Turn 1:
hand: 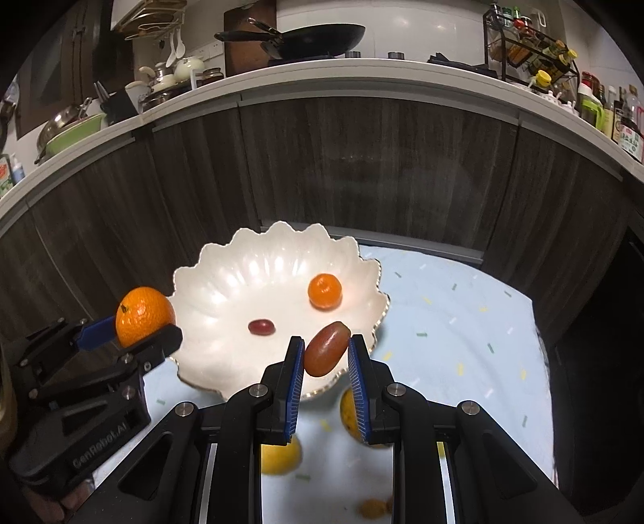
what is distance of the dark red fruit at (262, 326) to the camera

0.295 m

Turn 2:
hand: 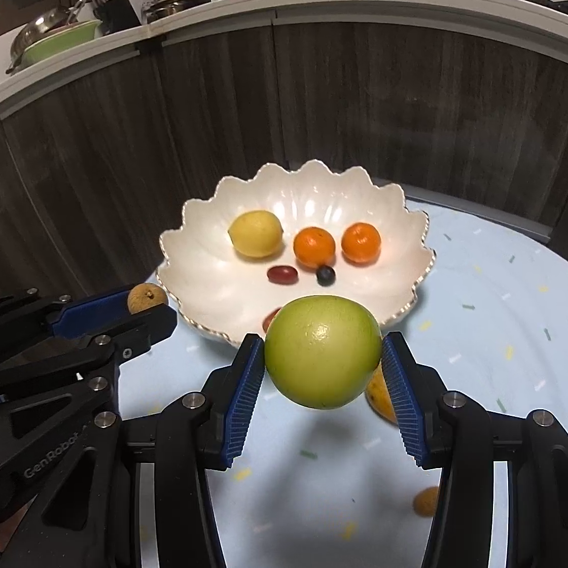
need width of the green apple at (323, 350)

0.044 m

